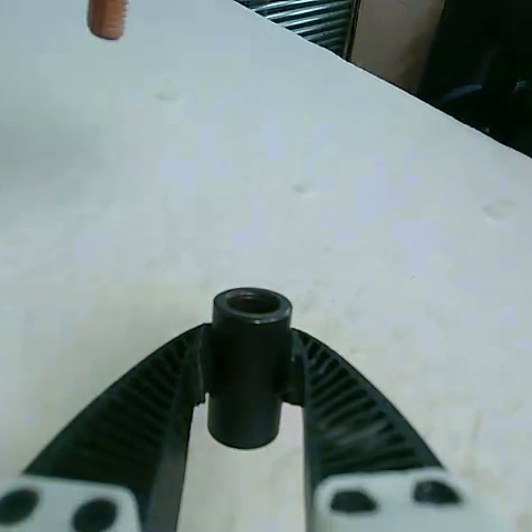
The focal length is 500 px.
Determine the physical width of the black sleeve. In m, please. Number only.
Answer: 0.023
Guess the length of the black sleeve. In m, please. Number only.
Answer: 0.043
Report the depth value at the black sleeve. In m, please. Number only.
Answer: 0.125
